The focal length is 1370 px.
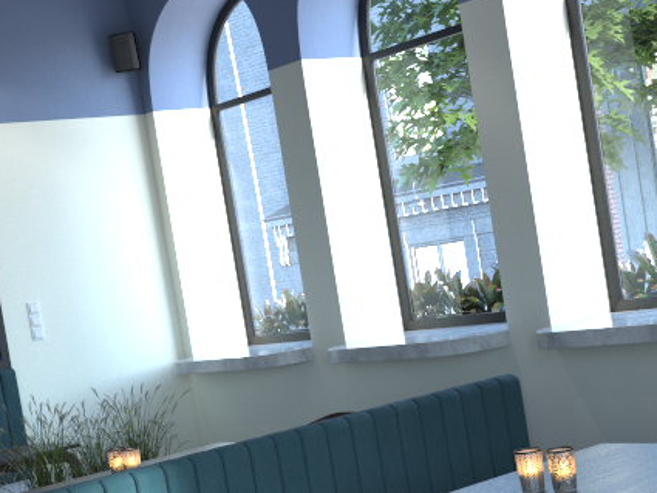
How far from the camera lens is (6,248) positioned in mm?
8625

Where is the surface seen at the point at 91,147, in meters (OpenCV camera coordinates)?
(-1.56, -0.65, 9.10)

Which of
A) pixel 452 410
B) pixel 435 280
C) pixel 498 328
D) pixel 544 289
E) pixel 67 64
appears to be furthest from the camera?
pixel 67 64

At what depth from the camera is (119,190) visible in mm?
9199

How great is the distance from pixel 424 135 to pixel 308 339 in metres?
1.76

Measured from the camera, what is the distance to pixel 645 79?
6.87m

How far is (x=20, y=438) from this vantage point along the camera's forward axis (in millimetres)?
8446

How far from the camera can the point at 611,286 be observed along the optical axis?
7136mm

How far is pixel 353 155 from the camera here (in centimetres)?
826

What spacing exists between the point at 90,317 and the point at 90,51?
1769 mm

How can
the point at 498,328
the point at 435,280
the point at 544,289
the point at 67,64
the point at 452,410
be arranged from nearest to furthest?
1. the point at 452,410
2. the point at 544,289
3. the point at 498,328
4. the point at 435,280
5. the point at 67,64

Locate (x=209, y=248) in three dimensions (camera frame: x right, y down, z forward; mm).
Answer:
(-823, 13, 9487)

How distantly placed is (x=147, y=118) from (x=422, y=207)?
7.39 feet

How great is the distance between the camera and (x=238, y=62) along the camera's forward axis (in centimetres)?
934

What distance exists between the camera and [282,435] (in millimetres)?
4544

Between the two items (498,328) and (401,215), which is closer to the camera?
(498,328)

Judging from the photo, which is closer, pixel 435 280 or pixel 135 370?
pixel 435 280

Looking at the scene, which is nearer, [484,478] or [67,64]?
[484,478]

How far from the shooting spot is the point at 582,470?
13.4 feet

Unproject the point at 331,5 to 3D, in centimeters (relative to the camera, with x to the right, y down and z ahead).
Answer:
(2, -142, 821)

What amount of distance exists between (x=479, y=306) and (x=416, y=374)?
23.2 inches

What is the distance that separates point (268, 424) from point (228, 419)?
0.43 metres

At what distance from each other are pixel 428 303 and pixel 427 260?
0.26 m
